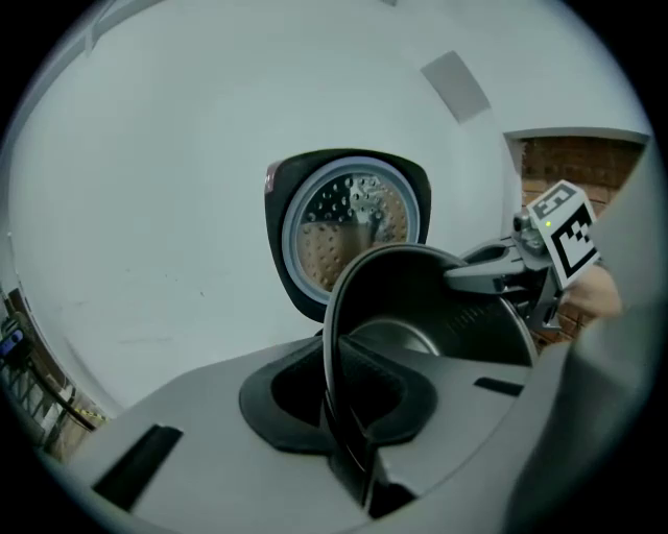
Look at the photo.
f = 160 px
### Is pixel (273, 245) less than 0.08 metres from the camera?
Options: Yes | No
No

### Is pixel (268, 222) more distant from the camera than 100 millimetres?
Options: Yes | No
Yes

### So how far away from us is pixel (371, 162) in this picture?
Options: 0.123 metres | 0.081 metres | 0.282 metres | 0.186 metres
0.186 metres

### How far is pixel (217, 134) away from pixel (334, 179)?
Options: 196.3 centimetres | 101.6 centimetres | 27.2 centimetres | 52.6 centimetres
27.2 centimetres

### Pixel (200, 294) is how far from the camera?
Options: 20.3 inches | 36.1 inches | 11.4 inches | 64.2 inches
11.4 inches

